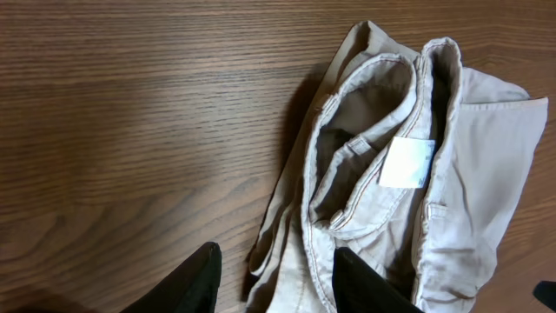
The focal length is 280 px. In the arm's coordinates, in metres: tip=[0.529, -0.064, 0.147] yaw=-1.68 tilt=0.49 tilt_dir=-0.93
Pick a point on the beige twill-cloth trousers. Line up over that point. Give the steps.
Beige twill-cloth trousers: at (387, 216)
Spot straight below the gripper: (211, 174)
Gap right in the image ~ 0.127 m
Gap up in the image ~ -0.028 m
Image right, in the arm's axes = (cos(yaw), sin(yaw)) = (cos(-1.68), sin(-1.68)) = (-0.109, -0.994)
Image up, in the arm's axes = (-sin(yaw), cos(yaw)) = (0.994, -0.109)
Move = gap right * image right + gap up * image up = 0.127 * (-0.109, -0.994) + (-0.028) * (0.994, -0.109) = (-0.042, -0.123) m
Target = tip + move = (0.529, -0.064) + (-0.042, -0.123) = (0.487, -0.187) m
Distance to move = sqrt((-0.042)**2 + (-0.123)**2) = 0.130 m
Lined up before moving (within 0.02 m)? 0.130 >= 0.02, so no
